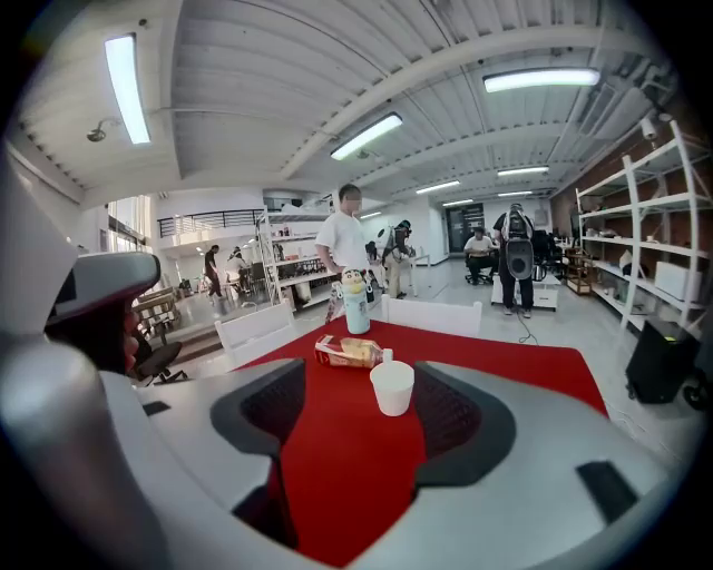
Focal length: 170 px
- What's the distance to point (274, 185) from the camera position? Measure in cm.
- 307.2 cm
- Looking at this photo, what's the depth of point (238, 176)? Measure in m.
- 2.425 m
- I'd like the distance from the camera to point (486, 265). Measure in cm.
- 315.0 cm
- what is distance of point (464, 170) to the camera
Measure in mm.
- 3560 mm
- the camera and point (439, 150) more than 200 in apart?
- no
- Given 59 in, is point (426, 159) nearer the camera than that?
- no
